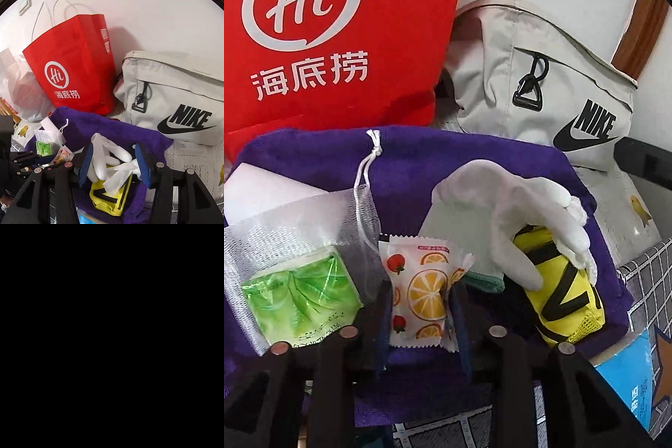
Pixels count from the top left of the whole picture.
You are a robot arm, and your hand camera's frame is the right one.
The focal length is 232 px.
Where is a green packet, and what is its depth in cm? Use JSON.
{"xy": [301, 302], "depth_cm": 9.6}
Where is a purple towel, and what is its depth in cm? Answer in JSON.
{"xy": [445, 164], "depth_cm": 21.0}
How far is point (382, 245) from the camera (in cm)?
12.4
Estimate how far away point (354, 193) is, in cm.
11.3
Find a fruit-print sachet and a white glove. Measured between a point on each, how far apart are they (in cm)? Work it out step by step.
Fruit-print sachet: pixel (422, 287), depth ≈ 11.1 cm
White glove: pixel (505, 208), depth ≈ 14.2 cm
Offset in the image plane ≈ 6.8 cm
Depth offset = 14.2 - 11.1 = 3.1 cm
Straight-line distance = √(offset in the image plane² + depth offset²) = √(6.8² + 3.1²) = 7.5 cm
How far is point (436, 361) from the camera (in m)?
0.131
